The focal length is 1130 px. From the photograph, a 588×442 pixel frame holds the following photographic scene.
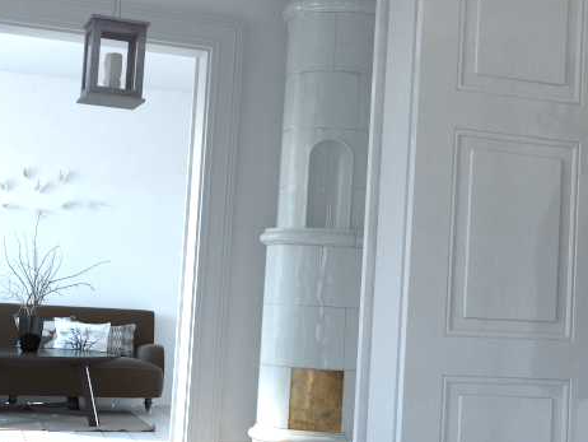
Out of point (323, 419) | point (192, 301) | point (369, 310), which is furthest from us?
point (192, 301)

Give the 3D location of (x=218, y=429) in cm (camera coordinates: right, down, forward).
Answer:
(-40, 112, 613)

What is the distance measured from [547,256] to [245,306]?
3.13 m

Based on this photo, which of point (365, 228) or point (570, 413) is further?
point (365, 228)

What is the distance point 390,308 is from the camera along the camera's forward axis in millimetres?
3353

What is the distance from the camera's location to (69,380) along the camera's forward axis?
8913 mm

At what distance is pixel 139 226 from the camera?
10.1 m

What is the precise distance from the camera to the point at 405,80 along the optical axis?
3.38 metres

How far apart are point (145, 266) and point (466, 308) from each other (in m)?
7.10

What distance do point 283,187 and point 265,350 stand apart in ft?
2.85

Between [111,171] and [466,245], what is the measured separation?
7.14 m

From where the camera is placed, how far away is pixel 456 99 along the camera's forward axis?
3277 mm

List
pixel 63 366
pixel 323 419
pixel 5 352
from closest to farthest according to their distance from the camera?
pixel 323 419, pixel 5 352, pixel 63 366

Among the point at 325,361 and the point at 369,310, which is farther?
the point at 325,361

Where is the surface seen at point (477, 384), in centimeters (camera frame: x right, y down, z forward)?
(54, 47, 326)

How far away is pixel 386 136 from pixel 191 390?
2.98 m

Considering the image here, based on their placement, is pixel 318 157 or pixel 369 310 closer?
pixel 369 310

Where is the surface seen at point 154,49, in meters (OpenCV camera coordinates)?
(-0.77, -0.95, 6.31)

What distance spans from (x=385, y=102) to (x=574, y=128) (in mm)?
593

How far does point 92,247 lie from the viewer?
999 centimetres

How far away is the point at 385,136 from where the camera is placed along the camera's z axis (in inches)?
138

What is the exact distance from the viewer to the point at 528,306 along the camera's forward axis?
331 cm

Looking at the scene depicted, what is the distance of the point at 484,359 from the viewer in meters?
3.26
